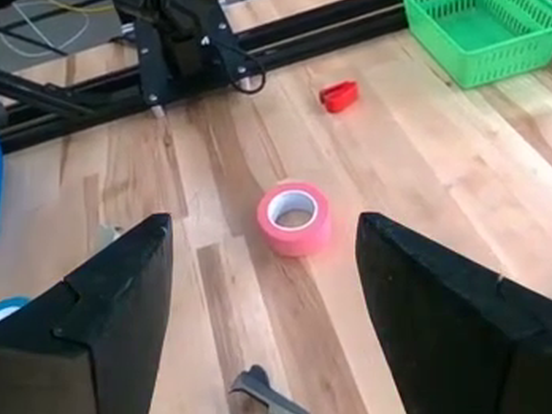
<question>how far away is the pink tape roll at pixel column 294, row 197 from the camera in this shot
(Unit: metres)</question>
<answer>0.451 metres.</answer>
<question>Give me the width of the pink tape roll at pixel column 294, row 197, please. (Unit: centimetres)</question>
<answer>5.9 centimetres.</answer>
